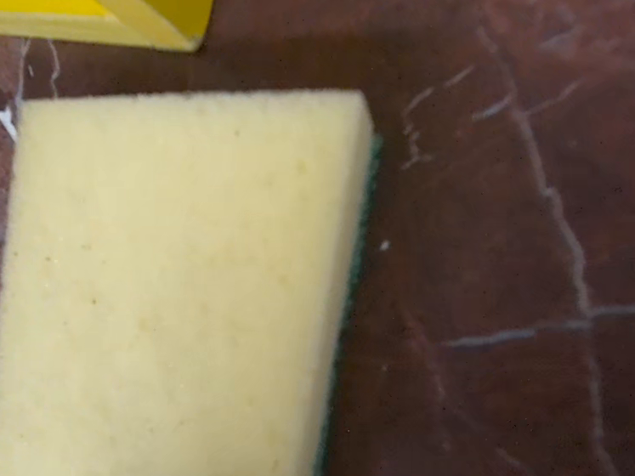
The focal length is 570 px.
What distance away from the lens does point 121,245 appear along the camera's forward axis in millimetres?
97

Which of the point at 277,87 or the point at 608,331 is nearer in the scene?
the point at 608,331

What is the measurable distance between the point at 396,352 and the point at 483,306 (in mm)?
15

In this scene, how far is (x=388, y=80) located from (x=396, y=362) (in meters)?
0.046

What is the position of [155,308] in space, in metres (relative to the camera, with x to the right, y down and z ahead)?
(-0.027, 0.011, 0.093)

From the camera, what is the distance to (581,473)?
0.093 meters

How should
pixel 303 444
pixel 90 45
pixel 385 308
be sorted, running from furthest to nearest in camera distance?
pixel 90 45, pixel 385 308, pixel 303 444

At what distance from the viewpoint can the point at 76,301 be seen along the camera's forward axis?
0.324ft

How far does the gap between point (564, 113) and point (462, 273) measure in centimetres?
2.6

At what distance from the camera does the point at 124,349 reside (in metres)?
0.094

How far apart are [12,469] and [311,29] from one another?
3.85 inches

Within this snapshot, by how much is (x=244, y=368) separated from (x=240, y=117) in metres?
0.037

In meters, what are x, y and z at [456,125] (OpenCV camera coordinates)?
(0.021, -0.016, 0.106)

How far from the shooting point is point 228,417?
8.7cm

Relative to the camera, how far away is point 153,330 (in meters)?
0.093

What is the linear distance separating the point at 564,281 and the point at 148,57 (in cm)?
9.1

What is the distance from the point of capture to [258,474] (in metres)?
0.084

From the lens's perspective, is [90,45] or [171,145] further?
[90,45]

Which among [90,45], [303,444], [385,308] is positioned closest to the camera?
[303,444]

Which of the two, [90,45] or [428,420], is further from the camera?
[90,45]

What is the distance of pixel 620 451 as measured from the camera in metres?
0.092

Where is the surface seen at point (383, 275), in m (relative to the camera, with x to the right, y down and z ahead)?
(0.011, 0.007, 0.106)

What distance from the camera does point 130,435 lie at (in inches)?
3.60
